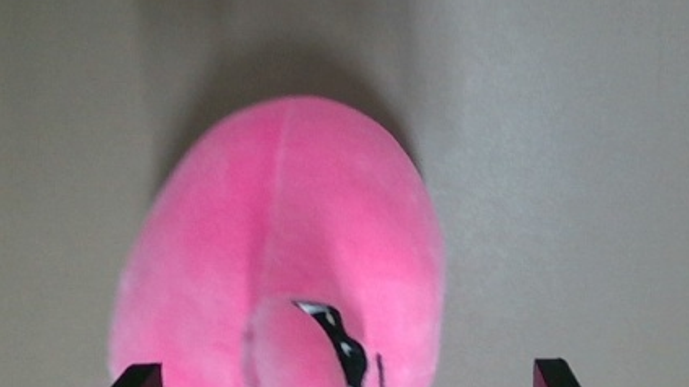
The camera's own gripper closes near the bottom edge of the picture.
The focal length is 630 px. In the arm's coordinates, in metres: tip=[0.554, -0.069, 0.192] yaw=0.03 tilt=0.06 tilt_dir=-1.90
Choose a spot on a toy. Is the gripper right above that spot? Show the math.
Toy: pixel (283, 278)
Spot straight below the gripper: (364, 267)
Offset right in the image ≈ -0.028 m
Offset up in the image ≈ 0.001 m
Image right, in the arm's axes = (cos(yaw), sin(yaw)) = (cos(0.03), sin(0.03)) = (1.000, 0.030)
Image up, in the arm's axes = (-sin(yaw), cos(yaw)) = (-0.030, 1.000)
Move = offset right × image right + offset up × image up = -0.028 × (1.000, 0.030) + 0.001 × (-0.030, 1.000) = (-0.028, 0.000) m
Goal = tip + move = (0.554, -0.069) + (-0.028, 0.000) = (0.526, -0.069) m
Distance to move = √((-0.028)² + 0.000²) = 0.028 m
Lined up (within 0.02 m)? 0.028 ≥ 0.02, so no
